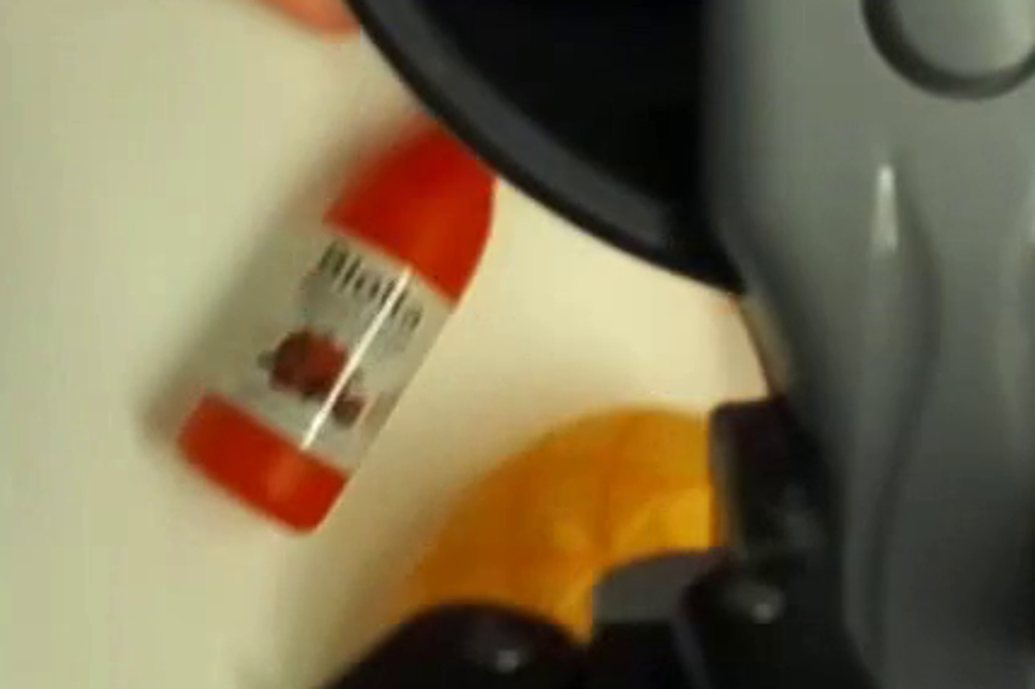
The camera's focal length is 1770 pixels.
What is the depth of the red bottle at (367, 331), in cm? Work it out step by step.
Physical span ≈ 2.8 cm
Edges: (295, 286), (418, 364)
Span in pixels = sqrt((418 - 295)^2 + (364 - 286)^2) = 146 px
Depth = focal length * physical span / span in pixels = 1770 * 2.8 / 146 = 33.9 cm
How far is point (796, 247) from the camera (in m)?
0.153
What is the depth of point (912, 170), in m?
0.151
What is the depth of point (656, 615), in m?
0.133
